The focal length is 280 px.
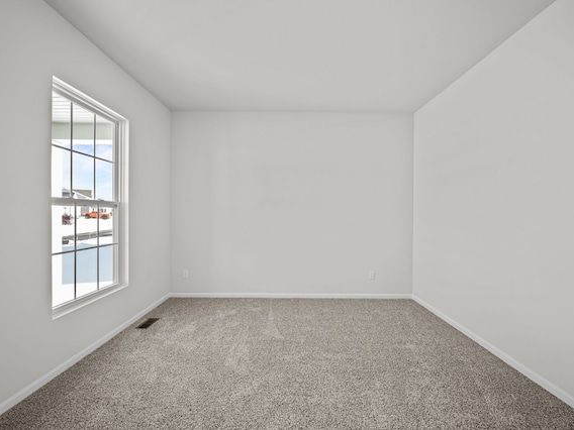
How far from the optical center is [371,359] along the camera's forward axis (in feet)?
8.00

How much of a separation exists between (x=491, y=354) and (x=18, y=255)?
151 inches

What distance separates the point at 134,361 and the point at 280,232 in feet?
7.98

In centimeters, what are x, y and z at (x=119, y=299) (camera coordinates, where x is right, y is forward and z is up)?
(-180, 304, -91)

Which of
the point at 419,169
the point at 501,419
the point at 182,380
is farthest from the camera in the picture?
the point at 419,169

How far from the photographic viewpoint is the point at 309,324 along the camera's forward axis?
324 centimetres

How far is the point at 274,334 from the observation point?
2.97 meters

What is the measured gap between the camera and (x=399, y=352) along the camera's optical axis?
256 cm

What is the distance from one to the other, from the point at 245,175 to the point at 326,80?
1.80m

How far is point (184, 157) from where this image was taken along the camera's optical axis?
168 inches

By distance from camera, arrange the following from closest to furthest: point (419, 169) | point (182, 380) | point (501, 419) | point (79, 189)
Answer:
point (501, 419) < point (182, 380) < point (79, 189) < point (419, 169)

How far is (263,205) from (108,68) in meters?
2.43

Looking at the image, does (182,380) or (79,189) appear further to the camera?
(79,189)

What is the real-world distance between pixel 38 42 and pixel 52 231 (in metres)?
1.37

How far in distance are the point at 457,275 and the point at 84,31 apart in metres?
4.37

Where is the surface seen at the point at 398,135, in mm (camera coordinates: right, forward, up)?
(1713, 4249, 1210)

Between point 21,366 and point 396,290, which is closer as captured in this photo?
point 21,366

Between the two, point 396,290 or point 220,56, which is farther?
point 396,290

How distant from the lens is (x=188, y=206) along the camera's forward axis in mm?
4280

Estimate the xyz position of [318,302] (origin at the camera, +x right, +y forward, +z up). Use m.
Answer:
(0.47, 4.06, -1.27)

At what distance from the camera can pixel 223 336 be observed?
291cm

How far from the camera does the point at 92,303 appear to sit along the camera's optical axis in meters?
2.60

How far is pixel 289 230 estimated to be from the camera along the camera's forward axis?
4.28 m
